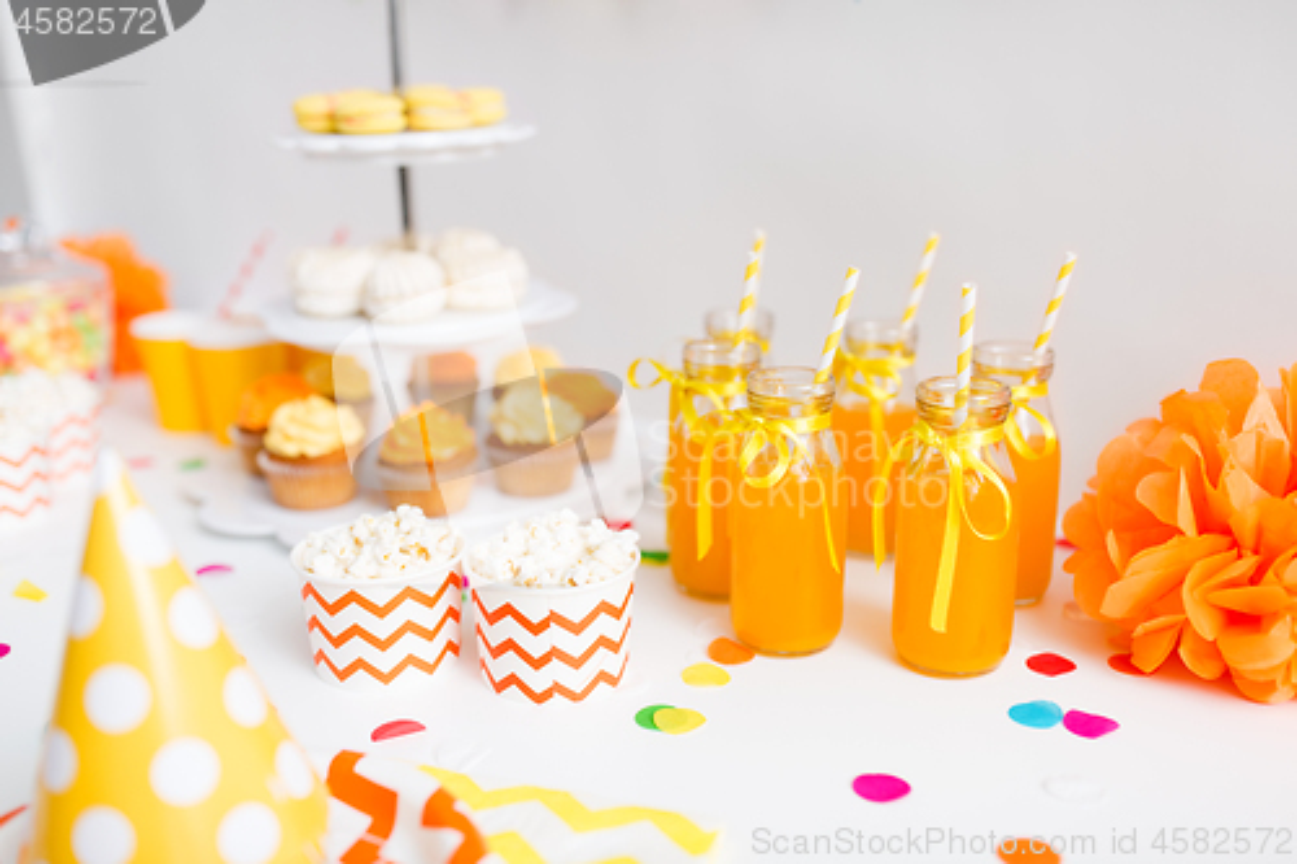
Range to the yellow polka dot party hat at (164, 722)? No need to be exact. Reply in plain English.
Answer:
The yellow polka dot party hat at (164, 722) sits about 650 millimeters away.
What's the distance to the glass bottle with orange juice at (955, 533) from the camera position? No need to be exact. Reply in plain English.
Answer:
That's 820 millimeters.
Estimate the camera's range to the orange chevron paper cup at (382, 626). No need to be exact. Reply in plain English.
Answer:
Maybe 841 millimeters.
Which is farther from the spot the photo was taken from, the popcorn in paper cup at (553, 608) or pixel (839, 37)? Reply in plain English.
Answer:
Pixel (839, 37), it's more distant.
